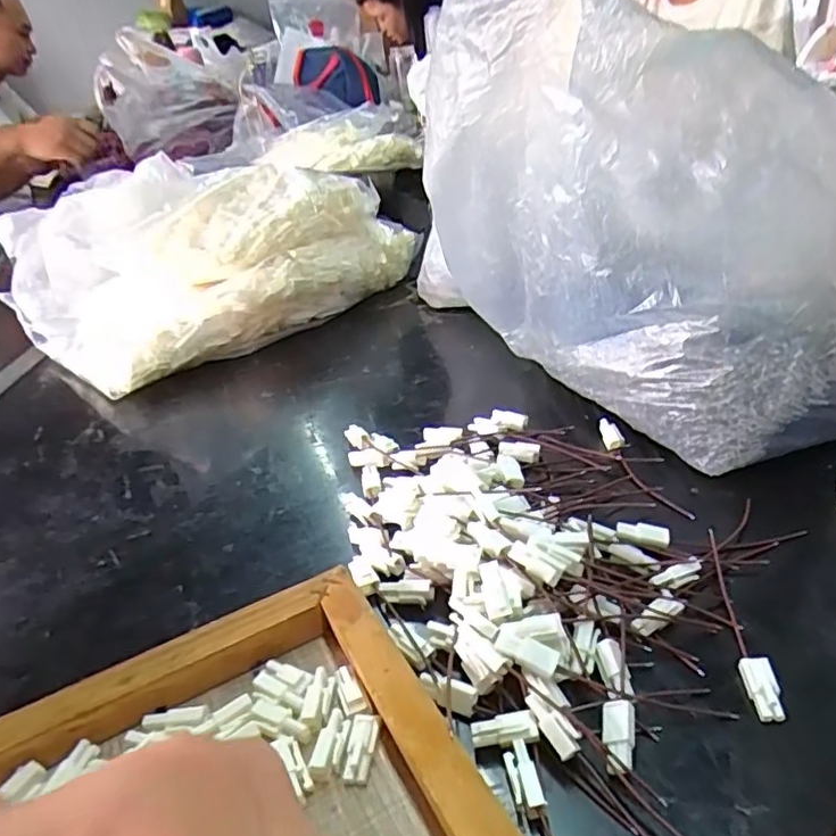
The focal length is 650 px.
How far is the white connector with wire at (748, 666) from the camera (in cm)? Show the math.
Opposite edges: (708, 530), (777, 723)
True size ≈ 9.1 cm
Size in the image = √((777 - 708)² + (723 - 530)²) = 205 px
Distance = focal length · true size / size in the image = 650 · 9.1 / 205 = 28.9 cm
